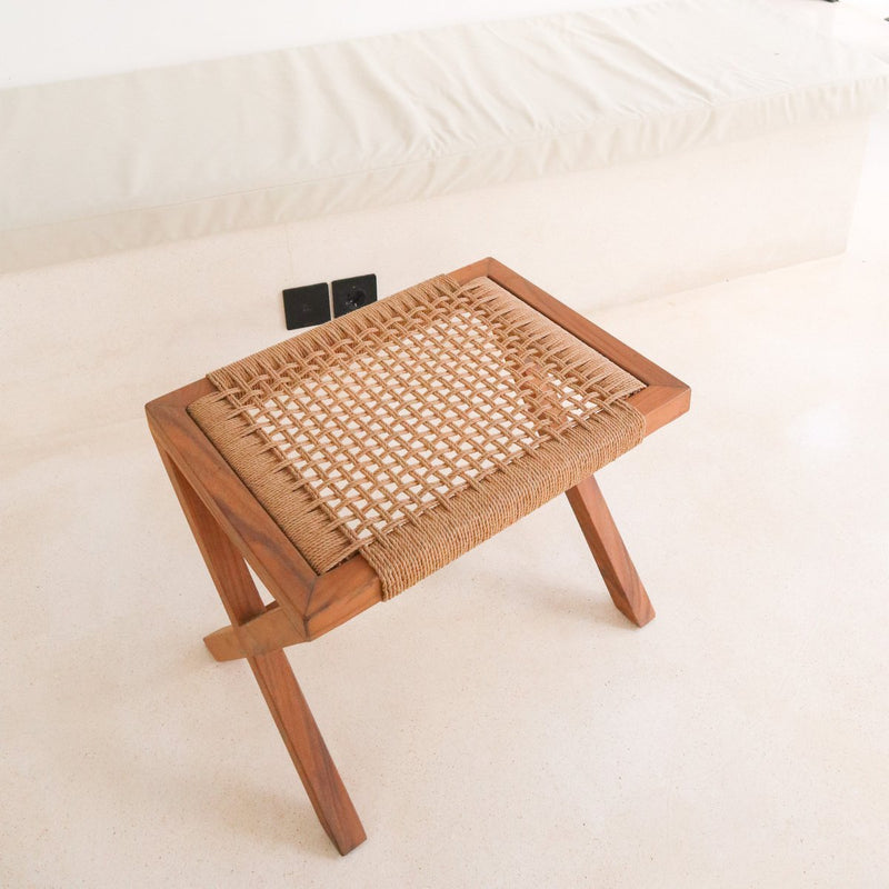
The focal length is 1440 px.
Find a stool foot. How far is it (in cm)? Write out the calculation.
Location: (272, 672)
Opposite edges: (159, 446), (352, 846)
Size in pixels = √((352 − 159)² + (846 − 446)²) = 444 px
True size ≈ 41.0 cm
Depth = focal length × true size ÷ size in pixels = 1440 × 41.0 ÷ 444 = 133.0 cm
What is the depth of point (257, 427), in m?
1.307
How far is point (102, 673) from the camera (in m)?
1.500
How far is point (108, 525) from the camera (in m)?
1.658
